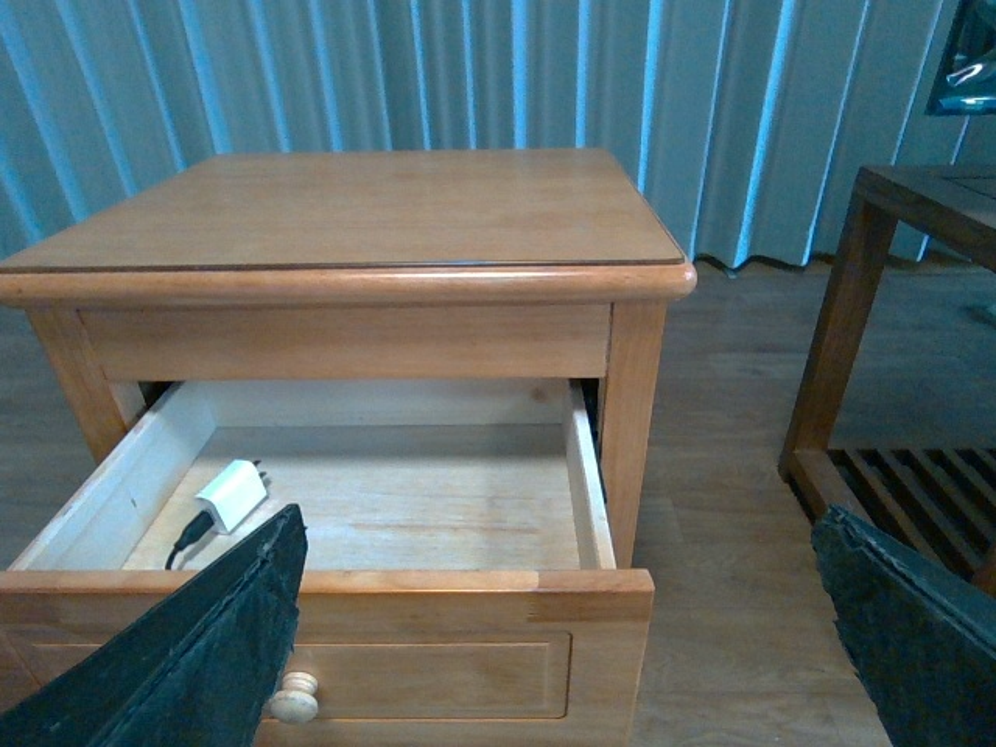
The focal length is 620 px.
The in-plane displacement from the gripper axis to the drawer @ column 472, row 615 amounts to 0.8 in left and 7.0 in down.
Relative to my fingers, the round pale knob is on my left.
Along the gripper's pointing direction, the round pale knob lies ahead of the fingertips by 4.3 in.
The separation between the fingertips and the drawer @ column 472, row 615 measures 8.7 in.
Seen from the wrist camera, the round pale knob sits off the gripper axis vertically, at 9.0 in down.
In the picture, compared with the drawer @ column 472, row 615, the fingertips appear higher.
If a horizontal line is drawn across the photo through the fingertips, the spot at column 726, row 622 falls below it.
